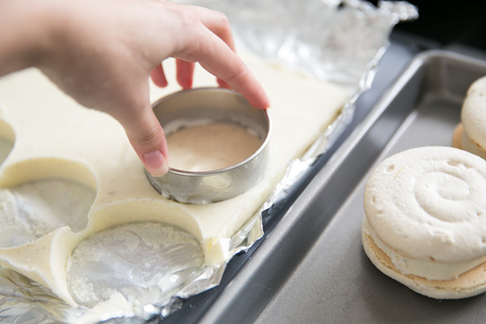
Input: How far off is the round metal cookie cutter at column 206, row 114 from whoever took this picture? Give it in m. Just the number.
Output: 0.431
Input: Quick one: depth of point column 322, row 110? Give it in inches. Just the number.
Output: 17.6
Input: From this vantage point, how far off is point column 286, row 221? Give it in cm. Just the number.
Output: 37.8
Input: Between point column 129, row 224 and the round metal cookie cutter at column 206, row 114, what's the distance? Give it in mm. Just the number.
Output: 83
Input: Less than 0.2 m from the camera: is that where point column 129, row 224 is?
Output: No.
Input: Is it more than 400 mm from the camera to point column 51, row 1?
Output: No.
